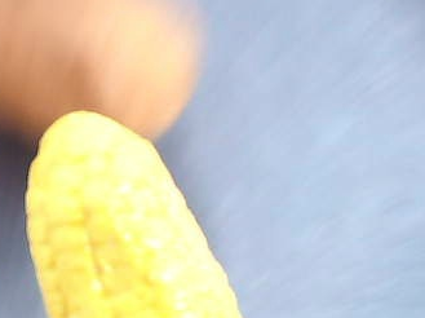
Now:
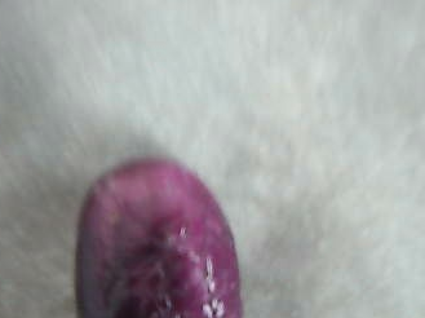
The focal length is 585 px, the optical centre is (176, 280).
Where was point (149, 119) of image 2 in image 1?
out of view
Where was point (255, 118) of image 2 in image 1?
out of view
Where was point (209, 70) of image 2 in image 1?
out of view
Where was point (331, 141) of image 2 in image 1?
out of view
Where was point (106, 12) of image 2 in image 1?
out of view
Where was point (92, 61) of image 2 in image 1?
out of view
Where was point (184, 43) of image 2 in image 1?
out of view
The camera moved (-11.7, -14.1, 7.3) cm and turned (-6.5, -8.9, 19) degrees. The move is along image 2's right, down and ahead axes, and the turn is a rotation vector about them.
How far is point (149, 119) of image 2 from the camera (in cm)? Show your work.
Match in image 1: out of view, so can't triangulate
Estimated depth ≈ 18.1 cm
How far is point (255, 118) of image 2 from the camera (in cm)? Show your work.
Match in image 1: out of view, so can't triangulate
Estimated depth ≈ 18.1 cm
